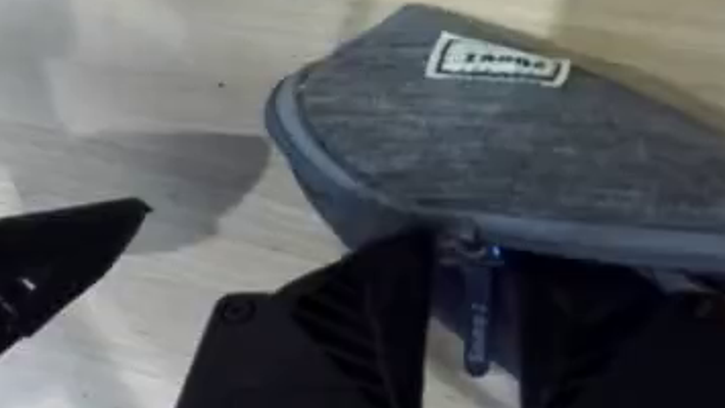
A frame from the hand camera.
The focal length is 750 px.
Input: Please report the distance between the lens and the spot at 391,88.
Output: 208 mm
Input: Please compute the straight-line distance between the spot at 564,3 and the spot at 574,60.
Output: 18 mm
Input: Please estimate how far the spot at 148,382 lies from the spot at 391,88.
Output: 173 mm
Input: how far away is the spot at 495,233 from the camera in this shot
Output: 175 mm
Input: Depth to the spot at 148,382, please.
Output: 312 mm
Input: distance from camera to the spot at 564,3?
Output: 227 mm
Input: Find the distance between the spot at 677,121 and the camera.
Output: 186 mm
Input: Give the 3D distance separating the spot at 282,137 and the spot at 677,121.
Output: 106 mm
